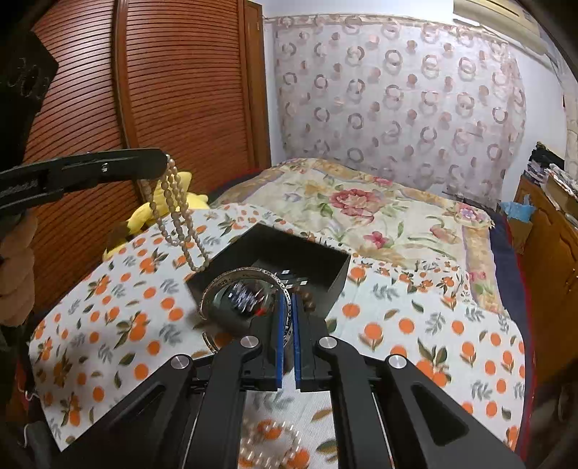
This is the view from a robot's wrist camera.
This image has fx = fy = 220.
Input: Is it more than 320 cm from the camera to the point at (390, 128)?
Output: no
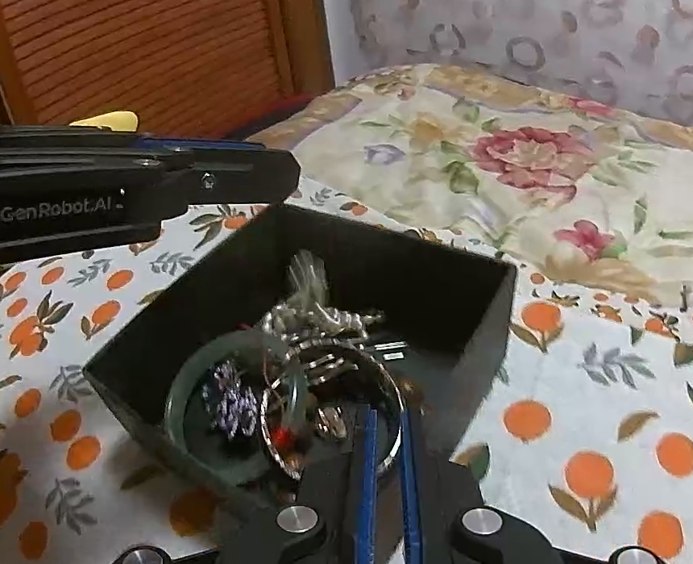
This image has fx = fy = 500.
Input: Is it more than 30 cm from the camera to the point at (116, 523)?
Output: no
